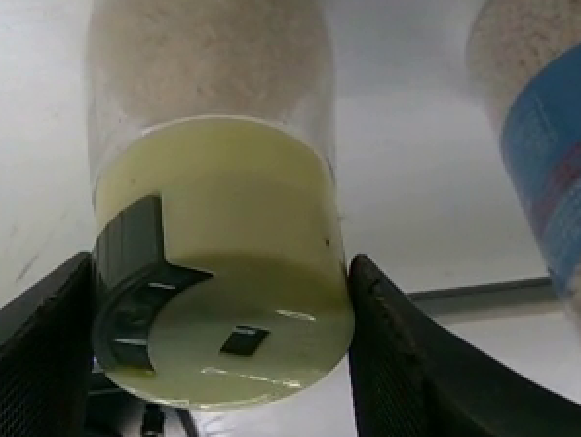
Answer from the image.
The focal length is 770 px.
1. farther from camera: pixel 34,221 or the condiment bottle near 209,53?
pixel 34,221
